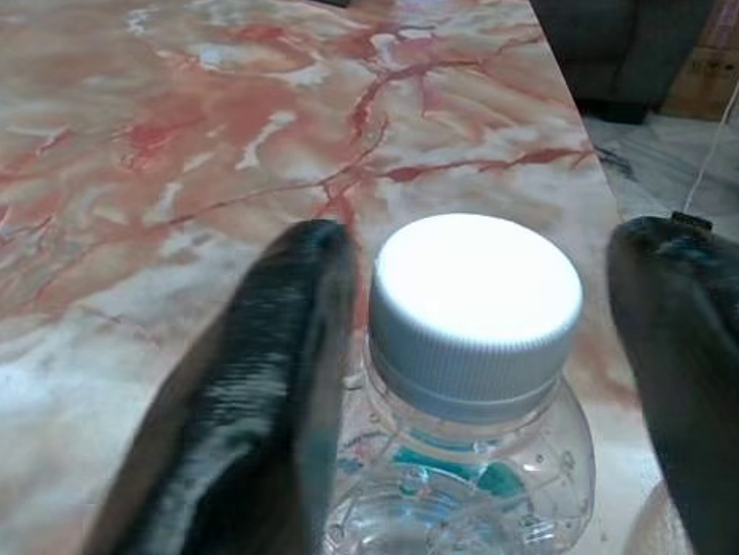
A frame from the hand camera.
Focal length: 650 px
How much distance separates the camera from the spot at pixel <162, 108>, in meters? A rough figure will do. ~0.40 meters
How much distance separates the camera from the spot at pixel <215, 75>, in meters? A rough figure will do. ~0.44 meters
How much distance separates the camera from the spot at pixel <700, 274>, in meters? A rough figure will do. ~0.07 meters
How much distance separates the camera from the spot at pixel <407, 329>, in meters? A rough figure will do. ~0.08 meters
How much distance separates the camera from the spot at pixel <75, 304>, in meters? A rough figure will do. ~0.26 meters
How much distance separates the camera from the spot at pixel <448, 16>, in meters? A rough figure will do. ~0.57 meters
